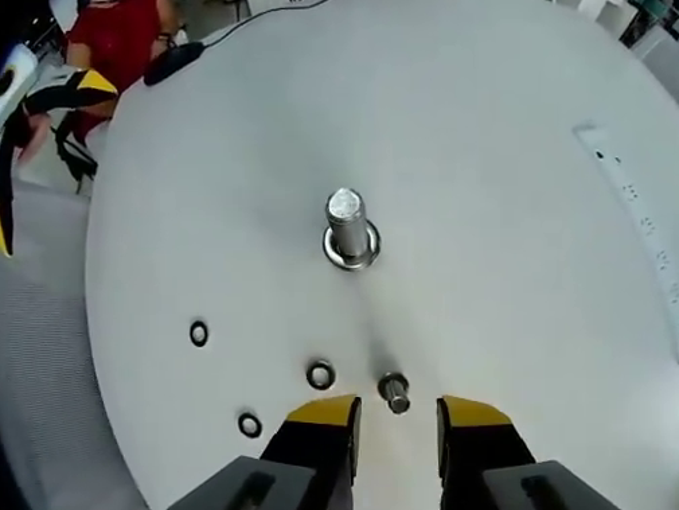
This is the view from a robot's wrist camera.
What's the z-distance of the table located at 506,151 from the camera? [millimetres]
213 millimetres
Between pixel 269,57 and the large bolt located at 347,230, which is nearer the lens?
the large bolt located at 347,230
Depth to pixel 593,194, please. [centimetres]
19.1 centimetres
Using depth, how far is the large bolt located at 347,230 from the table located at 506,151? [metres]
0.178 metres
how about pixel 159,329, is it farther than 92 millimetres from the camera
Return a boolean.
true
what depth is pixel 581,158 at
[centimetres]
20.4 centimetres
